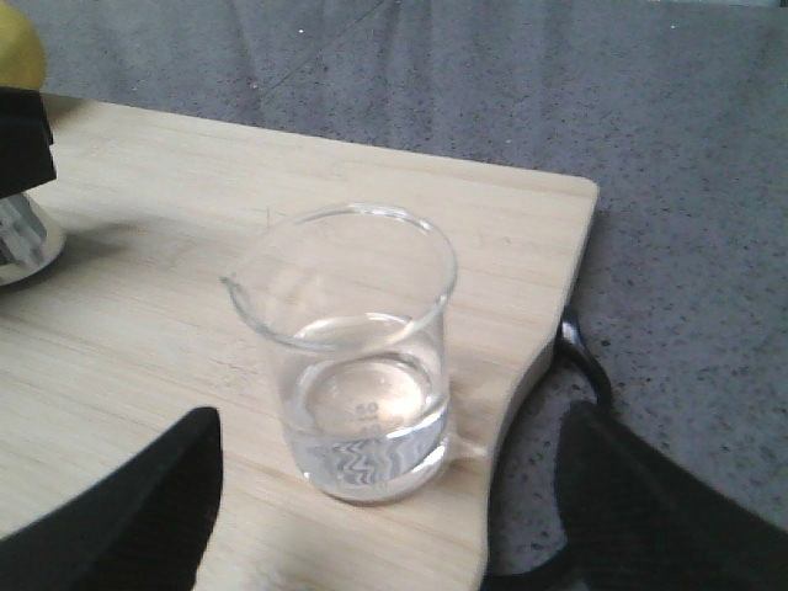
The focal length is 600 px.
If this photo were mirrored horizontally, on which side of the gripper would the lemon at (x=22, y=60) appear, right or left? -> right
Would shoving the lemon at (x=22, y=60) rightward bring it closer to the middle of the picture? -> yes
